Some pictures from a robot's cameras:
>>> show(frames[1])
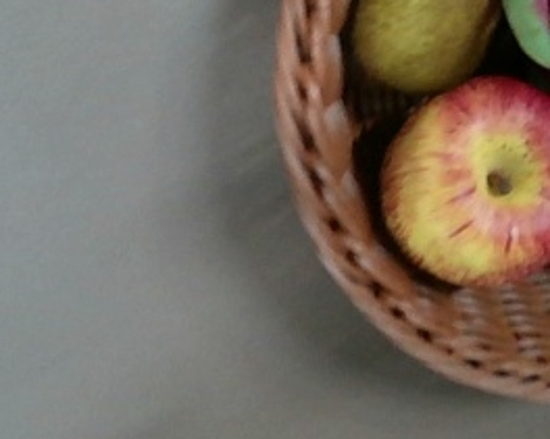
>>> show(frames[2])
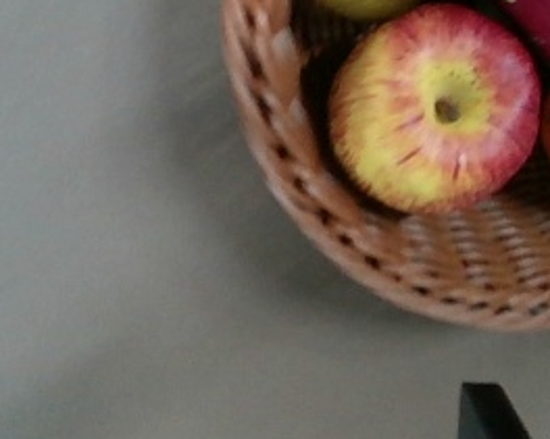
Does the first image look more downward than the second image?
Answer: no
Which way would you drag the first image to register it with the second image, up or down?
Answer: up
